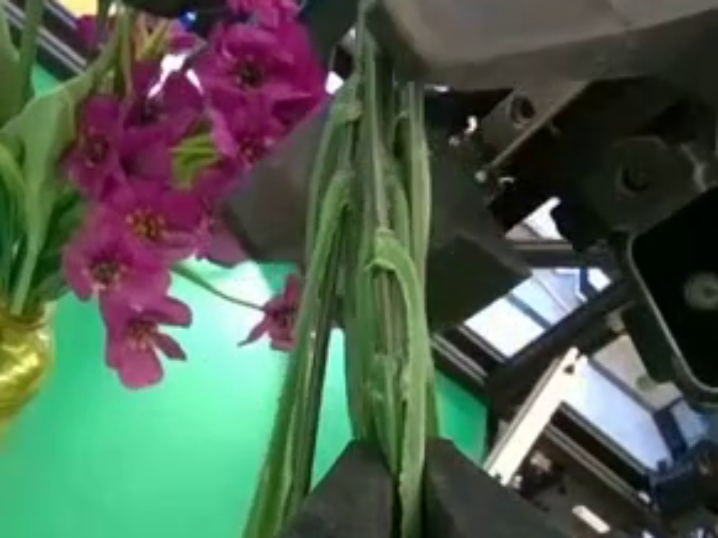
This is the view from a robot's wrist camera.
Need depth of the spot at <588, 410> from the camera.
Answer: 35.1 inches
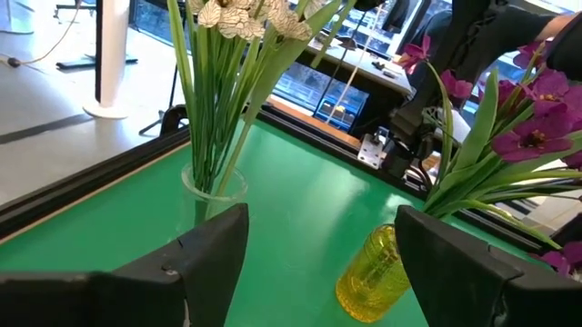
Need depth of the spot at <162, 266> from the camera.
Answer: 2.4 inches
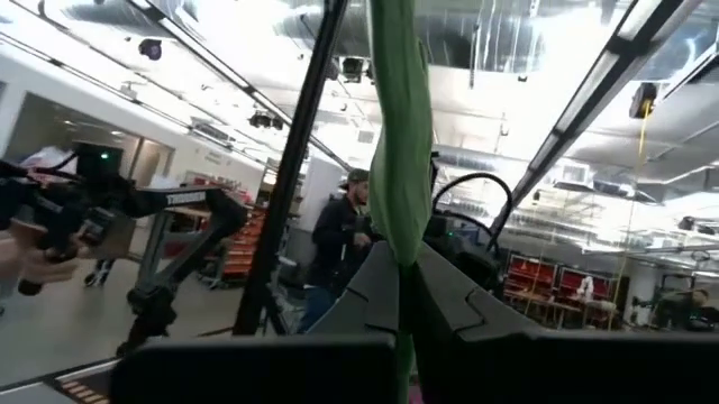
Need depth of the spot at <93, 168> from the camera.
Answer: 25.6 inches
